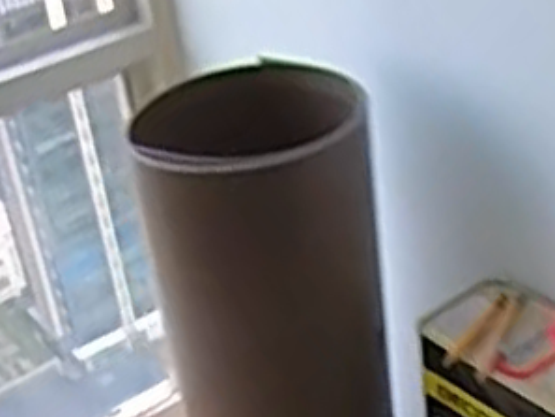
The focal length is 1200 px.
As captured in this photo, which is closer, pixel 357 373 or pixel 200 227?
pixel 200 227

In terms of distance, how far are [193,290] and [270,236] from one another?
6.8cm

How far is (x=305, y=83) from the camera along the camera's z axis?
0.91m

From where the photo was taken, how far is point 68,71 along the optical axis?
4.063 feet

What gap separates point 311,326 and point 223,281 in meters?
0.09

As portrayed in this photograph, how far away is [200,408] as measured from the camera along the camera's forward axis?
3.012 feet

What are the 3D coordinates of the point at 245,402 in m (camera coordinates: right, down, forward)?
(-0.025, 0.151, 0.924)

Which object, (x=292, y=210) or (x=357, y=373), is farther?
(x=357, y=373)

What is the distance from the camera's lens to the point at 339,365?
92.8 cm

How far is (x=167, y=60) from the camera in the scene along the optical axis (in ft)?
4.30

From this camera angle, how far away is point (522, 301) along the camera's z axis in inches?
34.36

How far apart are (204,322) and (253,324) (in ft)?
0.12

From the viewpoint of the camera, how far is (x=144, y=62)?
1.29 metres

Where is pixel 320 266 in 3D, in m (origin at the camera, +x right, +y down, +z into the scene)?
(0.031, 0.042, 0.869)

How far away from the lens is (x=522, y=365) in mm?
815

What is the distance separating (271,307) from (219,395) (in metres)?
0.09

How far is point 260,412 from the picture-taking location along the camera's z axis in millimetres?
932

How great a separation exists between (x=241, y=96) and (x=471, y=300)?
0.23 m

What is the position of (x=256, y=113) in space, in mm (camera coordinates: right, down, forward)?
(-15, -70, 890)

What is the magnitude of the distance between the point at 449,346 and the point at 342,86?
0.705 feet
